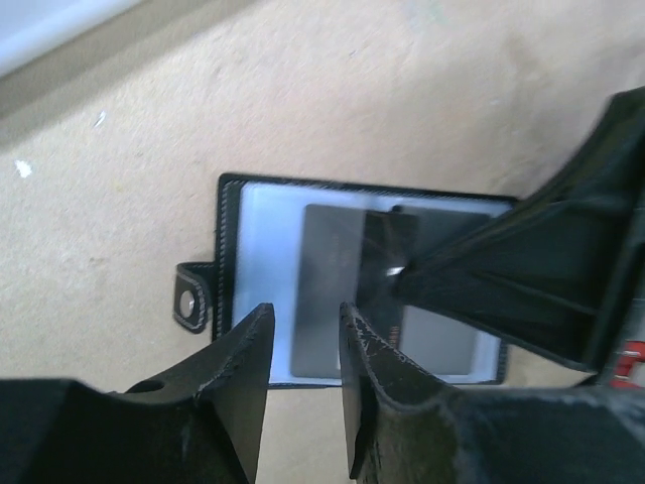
[request] I want to know how far the point at (342, 298) is from the camera. Answer in centimetres.
[reply] About 18.9 centimeters.
[request] How far are the point at (146, 249) and the point at (336, 378) from each other in centimetres?
[reply] About 10.9 centimeters.
[request] Please verify whether the lens is less than 11 centimeters from the point at (98, 79). (yes/no)
[reply] No.
